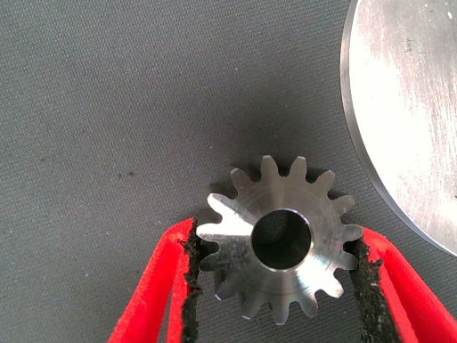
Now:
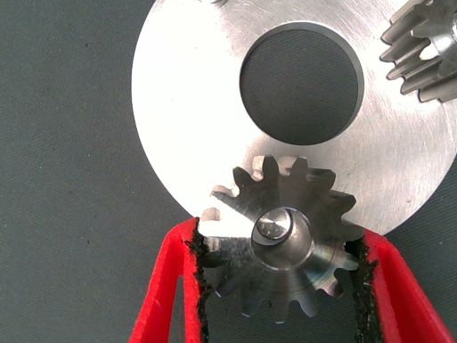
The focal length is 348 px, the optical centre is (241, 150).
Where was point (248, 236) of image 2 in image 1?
moved
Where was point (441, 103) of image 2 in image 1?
out of view
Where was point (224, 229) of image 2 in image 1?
moved
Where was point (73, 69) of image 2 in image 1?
[260, 19]
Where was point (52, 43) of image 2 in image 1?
out of view
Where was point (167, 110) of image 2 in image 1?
[389, 86]
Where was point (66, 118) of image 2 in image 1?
[247, 83]
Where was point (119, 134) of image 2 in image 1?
[316, 111]
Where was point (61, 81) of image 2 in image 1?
[244, 33]
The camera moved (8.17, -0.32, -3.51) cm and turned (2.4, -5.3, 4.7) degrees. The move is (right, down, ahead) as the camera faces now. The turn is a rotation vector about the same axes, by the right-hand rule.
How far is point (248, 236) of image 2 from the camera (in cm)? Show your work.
In image 1: it moved, so can't triangulate
Estimated depth ≈ 8.2 cm
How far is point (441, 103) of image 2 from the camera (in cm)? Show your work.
In image 1: out of view, so can't triangulate
Estimated depth ≈ 13.9 cm
